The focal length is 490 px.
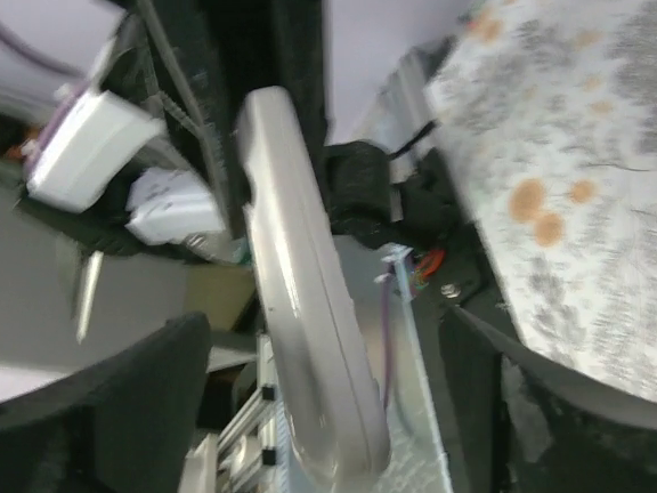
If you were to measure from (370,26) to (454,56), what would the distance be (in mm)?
144

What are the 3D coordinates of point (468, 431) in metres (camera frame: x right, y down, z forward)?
(0.034, 0.045, 0.119)

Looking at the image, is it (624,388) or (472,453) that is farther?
(624,388)

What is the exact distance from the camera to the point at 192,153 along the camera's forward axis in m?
0.206

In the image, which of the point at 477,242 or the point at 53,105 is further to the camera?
the point at 53,105

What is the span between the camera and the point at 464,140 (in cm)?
53.4

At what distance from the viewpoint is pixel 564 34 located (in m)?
0.439

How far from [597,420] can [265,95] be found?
13.9 cm

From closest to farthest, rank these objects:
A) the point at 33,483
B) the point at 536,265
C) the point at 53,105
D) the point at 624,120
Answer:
the point at 33,483 < the point at 624,120 < the point at 536,265 < the point at 53,105

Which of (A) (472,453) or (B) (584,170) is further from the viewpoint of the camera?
(B) (584,170)

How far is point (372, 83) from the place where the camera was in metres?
0.749

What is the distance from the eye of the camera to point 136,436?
0.295 ft

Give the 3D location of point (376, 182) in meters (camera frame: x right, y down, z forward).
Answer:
(0.044, -0.058, 0.449)

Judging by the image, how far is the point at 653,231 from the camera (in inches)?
12.71

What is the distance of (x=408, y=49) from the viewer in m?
0.708

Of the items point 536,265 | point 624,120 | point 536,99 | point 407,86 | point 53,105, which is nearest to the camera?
point 624,120

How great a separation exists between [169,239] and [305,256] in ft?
1.382

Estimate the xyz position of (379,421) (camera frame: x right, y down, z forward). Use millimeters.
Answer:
(12, 42, 119)

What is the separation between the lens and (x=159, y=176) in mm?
500

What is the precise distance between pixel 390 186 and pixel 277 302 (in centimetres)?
33.7

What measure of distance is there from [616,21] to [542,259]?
0.197 m

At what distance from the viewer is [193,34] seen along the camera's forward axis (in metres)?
0.165

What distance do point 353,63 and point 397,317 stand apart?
1.254ft
